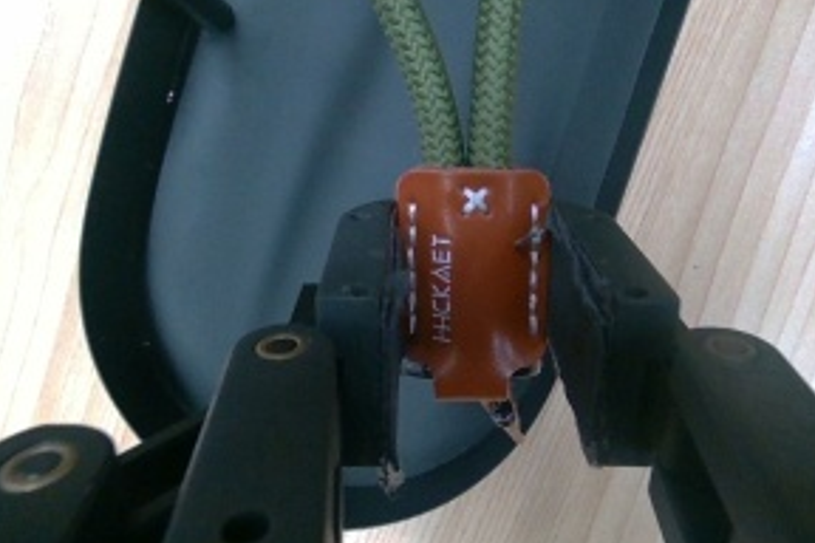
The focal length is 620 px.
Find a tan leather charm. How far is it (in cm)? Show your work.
Location: (471, 213)
Edge pixels: (472, 171), (472, 397)
Apparent span = 397 - 171 = 226 px
True span ~ 3.9 cm
Distance from the camera = focal length * true span / apparent span = 620 * 3.9 / 226 = 10.7 cm
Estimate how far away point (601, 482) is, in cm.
21.3
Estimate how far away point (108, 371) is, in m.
0.196
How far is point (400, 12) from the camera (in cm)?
10.0
